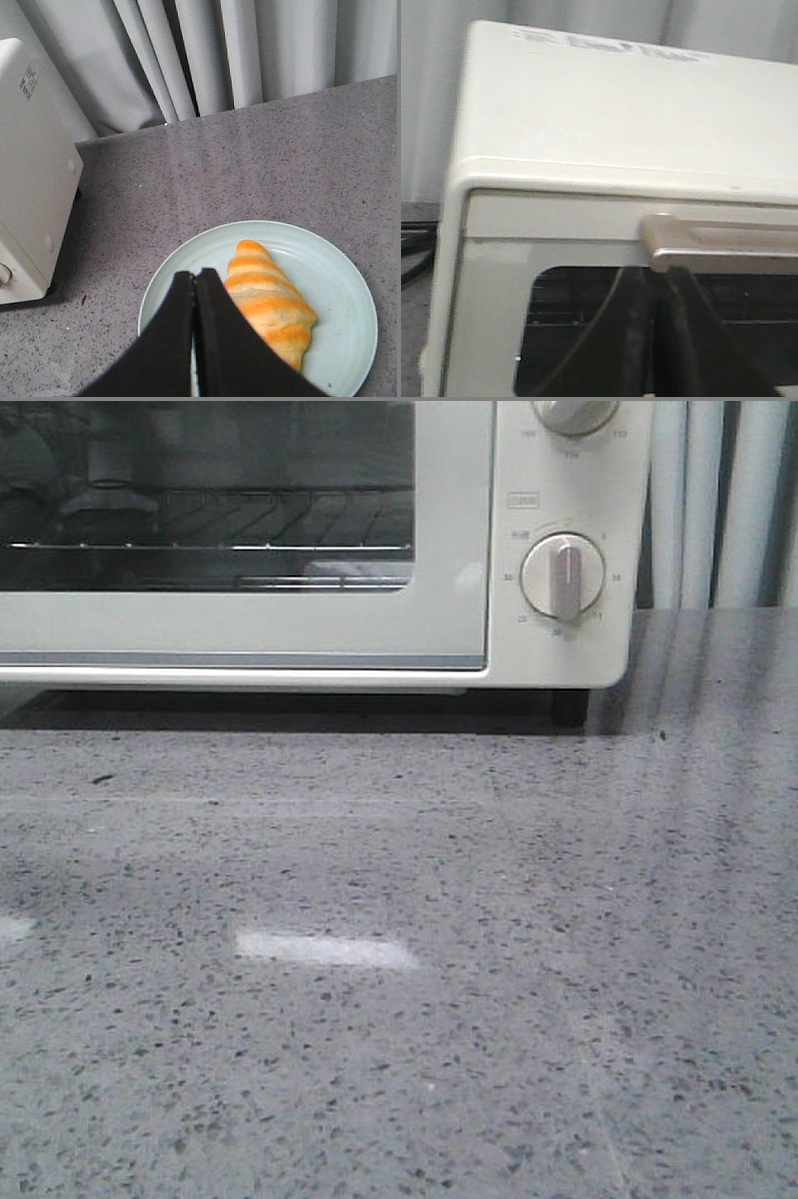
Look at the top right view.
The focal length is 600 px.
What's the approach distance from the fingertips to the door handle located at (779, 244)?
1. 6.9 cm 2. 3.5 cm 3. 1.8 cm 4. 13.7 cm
4.
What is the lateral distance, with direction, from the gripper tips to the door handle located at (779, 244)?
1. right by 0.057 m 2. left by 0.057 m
1.
